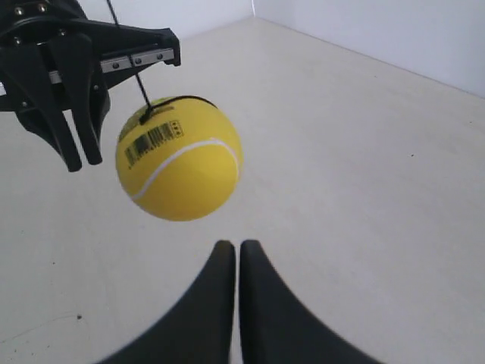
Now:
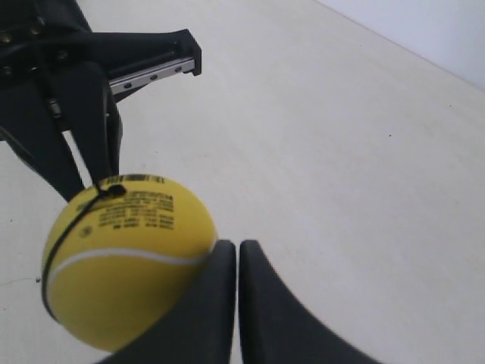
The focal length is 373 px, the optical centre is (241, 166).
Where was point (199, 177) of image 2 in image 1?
[226, 209]
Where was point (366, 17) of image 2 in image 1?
[376, 50]
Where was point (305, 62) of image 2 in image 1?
[321, 97]
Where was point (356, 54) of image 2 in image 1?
[370, 84]
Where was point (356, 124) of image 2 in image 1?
[376, 148]
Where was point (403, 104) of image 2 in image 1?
[421, 125]
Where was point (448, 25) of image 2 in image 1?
[456, 47]
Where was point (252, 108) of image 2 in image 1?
[273, 143]
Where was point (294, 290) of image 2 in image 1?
[327, 310]
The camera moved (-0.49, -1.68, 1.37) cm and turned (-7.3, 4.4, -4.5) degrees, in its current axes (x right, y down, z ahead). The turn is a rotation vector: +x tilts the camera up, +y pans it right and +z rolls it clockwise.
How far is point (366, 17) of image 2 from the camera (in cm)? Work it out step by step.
Same point in image 1: (376, 50)
Lens distortion: small
Corrected for the turn = (376, 50) rotated by (7.3, -4.4, 4.5) degrees = (361, 10)
Parallax in y = 10 - 17 = -7 px, too small to triangulate
Estimated depth ~ 56.1 cm
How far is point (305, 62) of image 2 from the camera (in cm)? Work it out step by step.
Same point in image 1: (321, 97)
Lens distortion: small
Corrected for the turn = (321, 97) rotated by (7.3, -4.4, 4.5) degrees = (301, 53)
Parallax in y = 53 - 62 = -9 px, too small to triangulate
Estimated depth ~ 51.0 cm
